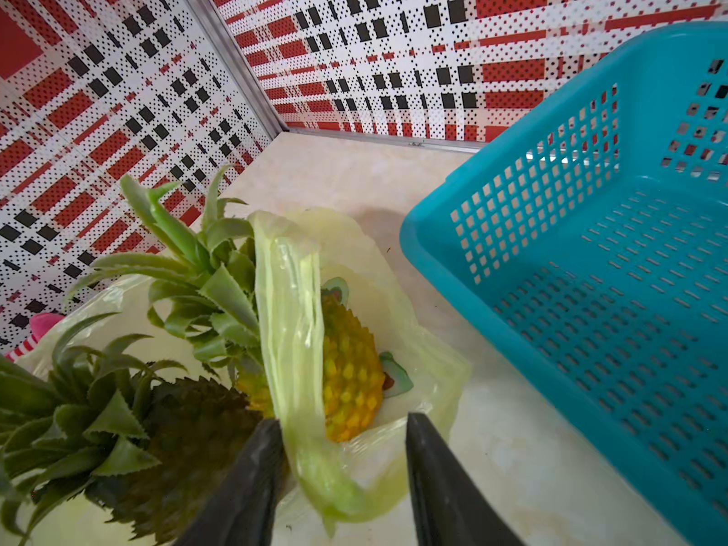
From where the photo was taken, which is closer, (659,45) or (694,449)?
(694,449)

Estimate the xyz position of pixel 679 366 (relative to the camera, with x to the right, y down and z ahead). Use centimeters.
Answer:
(20.5, 5.7, 21.9)

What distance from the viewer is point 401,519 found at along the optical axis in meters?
0.224

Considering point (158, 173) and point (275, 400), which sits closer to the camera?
point (275, 400)

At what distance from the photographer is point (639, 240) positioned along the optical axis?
272 millimetres

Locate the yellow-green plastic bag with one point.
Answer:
(420,331)

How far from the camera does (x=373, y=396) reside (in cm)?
23.9

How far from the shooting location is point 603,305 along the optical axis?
0.835 ft

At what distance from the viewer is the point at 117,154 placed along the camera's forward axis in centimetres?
52.7

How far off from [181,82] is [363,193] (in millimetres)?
447

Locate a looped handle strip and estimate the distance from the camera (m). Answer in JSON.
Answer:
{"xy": [292, 340], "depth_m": 0.111}

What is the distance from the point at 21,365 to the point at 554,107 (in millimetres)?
385

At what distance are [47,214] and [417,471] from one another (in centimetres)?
70.1

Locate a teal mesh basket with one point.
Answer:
[609, 283]

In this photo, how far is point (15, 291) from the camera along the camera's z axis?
477 mm

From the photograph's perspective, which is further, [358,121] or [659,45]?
[358,121]

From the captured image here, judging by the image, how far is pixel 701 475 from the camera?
7.45 inches

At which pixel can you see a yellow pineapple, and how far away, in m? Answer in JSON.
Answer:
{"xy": [348, 373], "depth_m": 0.208}

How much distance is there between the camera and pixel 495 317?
16.9cm

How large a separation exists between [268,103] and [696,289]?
2.427 feet

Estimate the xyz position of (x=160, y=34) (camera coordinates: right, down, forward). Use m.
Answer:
(-0.371, -0.403, 0.519)
